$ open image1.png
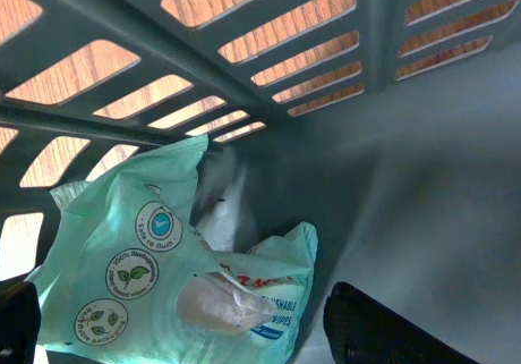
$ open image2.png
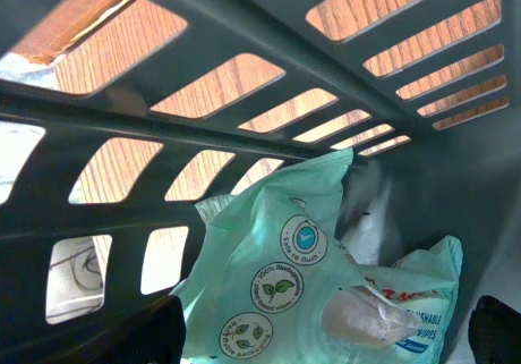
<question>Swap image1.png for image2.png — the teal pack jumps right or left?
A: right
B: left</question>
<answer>A</answer>
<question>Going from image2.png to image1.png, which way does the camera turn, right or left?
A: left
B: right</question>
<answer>B</answer>
